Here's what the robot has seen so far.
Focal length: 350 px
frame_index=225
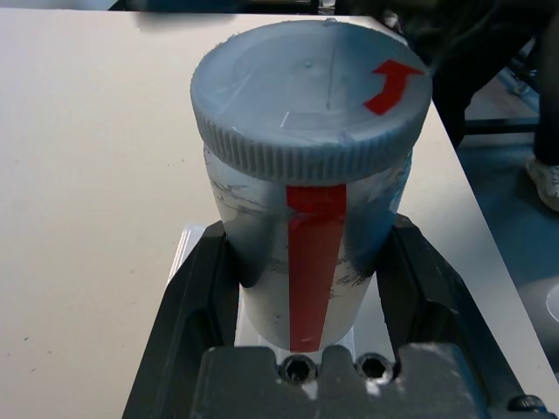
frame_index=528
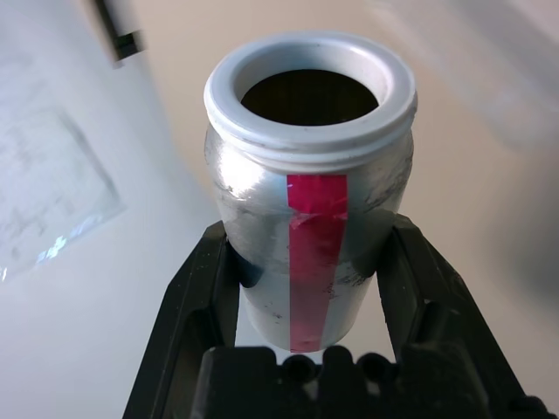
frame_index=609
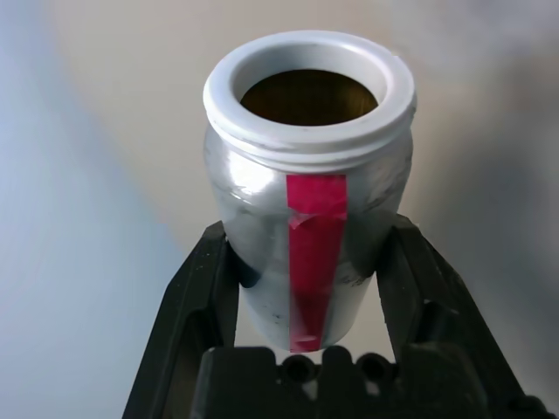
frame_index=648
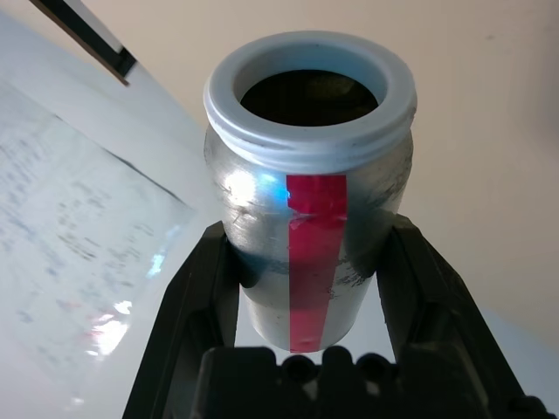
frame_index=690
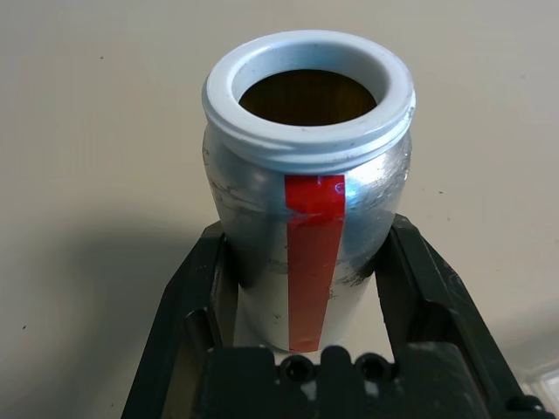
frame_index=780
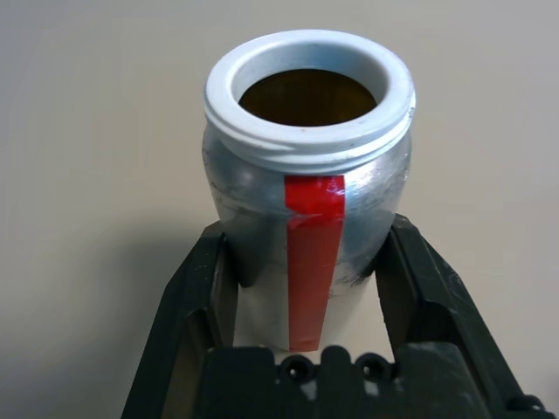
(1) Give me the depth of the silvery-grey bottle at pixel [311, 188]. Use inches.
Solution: 2.7 inches
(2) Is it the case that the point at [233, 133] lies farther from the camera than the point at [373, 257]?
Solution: no
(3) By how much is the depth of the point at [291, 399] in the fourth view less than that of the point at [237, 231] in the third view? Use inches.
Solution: 1.2 inches
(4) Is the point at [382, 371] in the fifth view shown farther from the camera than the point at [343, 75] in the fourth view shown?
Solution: no
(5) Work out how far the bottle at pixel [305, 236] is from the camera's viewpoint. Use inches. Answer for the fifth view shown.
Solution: 3.0 inches
